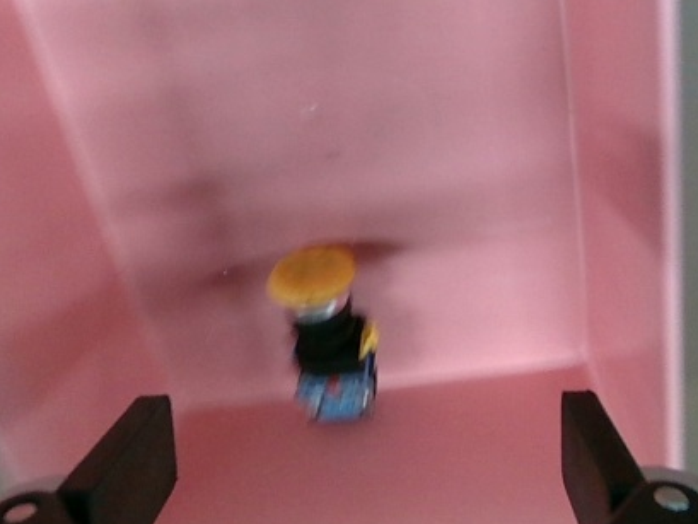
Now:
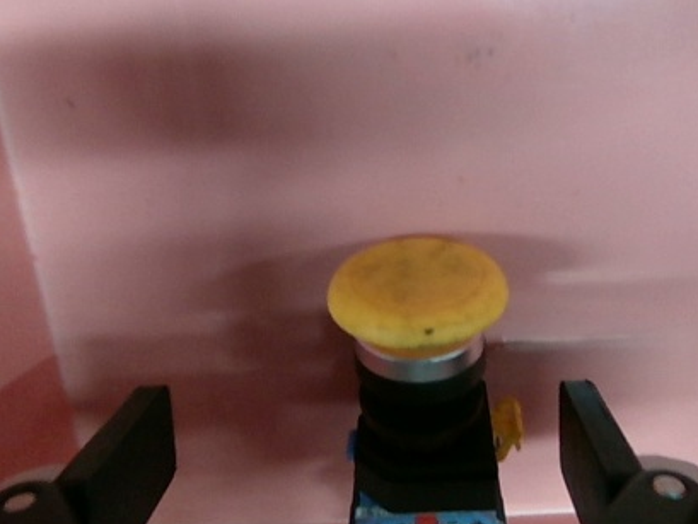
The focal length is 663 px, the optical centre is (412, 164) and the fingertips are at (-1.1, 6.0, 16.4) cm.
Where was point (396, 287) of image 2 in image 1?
[299, 273]
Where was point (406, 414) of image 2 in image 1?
[315, 337]
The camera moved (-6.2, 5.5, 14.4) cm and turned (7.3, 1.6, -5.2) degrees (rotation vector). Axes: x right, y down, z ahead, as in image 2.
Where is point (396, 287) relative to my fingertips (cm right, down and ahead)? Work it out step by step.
Same point in image 1: (299, 273)
Lens distortion: small
Without the rotation = (299, 273) rotated by (-7.3, -1.6, 5.2) degrees = (263, 351)
Parallax in x = 263 - 396 = -133 px
Pixels from centre = 263 - 412 = -149 px
Depth = (focal length × move right - pixels from centre × move ahead) / parallax = (663 × (-6.2) - (-149) × 14.4) / (-133) = (-4110.6 - (-2145.6)) / (-133) = -1965 / (-133) = 14.8 cm
Right of the camera = (x - centre x) × depth / focal length = (396 - 412) × 14.8 / 663 = -0.4 cm
Down from the camera = (y - centre y) × depth / focal length = (287 - 164) × 14.8 / 663 = 2.7 cm
Offset = (right, down, depth) - fingertips = (-0.4, 2.7, 14.8) - (-1.1, 6.0, 16.4) = (0.7, -3.3, -1.6) cm
Between the fingers? no
